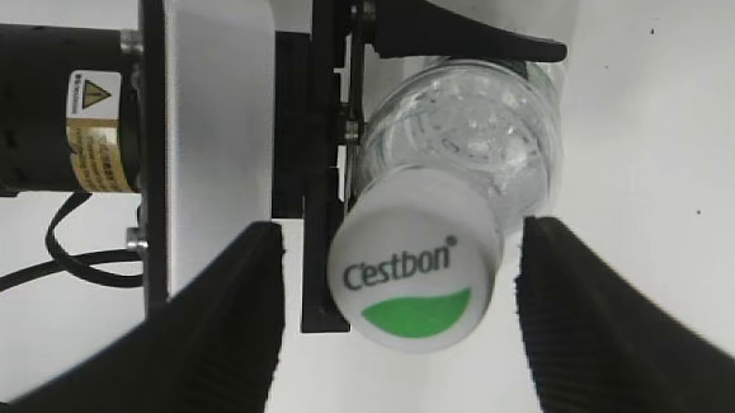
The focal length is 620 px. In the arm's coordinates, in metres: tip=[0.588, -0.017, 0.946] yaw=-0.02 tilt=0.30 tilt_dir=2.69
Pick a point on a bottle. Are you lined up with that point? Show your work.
Bottle: pixel (470, 139)
Going straight down, the gripper lands at: (403, 264)
Error right in the image ≈ 0.005 m
Error up in the image ≈ 0.010 m
Image right, in the arm's axes = (cos(yaw), sin(yaw)) = (cos(-0.02), sin(-0.02)) = (1.000, -0.020)
Image up, in the arm's axes = (-sin(yaw), cos(yaw)) = (0.020, 1.000)
Move = error right × image right + error up × image up = 0.005 × (1.000, -0.020) + 0.010 × (0.020, 1.000) = (0.005, 0.010) m
New position = tip + move = (0.588, -0.017) + (0.005, 0.010) = (0.593, -0.007) m
Length of the move = √(0.005² + 0.010²) = 0.011 m
Lined up (within 0.02 m)? 0.011 < 0.02, so yes
